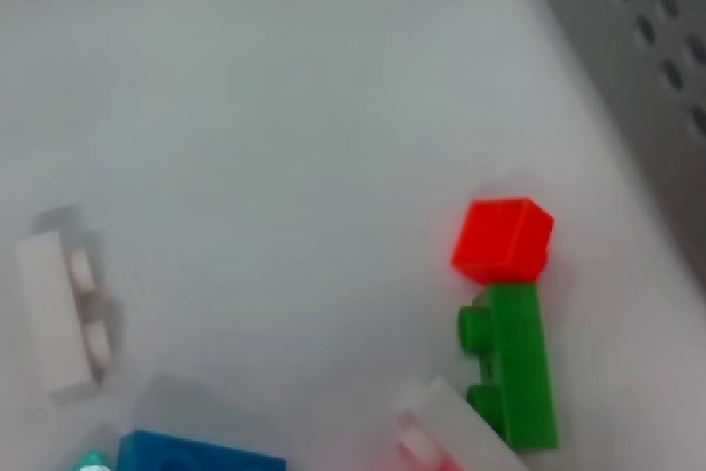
Which edge of the image, left or right, should be trimmed inward to remove the red cube at pixel (506, 233) while keeping the white block at pixel (54, 285)?
Right
Dragging the red cube at pixel (506, 233) to the right in the image: toward the centre or away from the centre?
Away from the centre
If the photo were a map with north at the top, would the green brick at pixel (500, 328) be south of the red cube at pixel (506, 233)?
Yes
For someone standing opposite the camera and facing it, is the green brick at pixel (500, 328) to their right or left of the white block at pixel (54, 285)?
Left
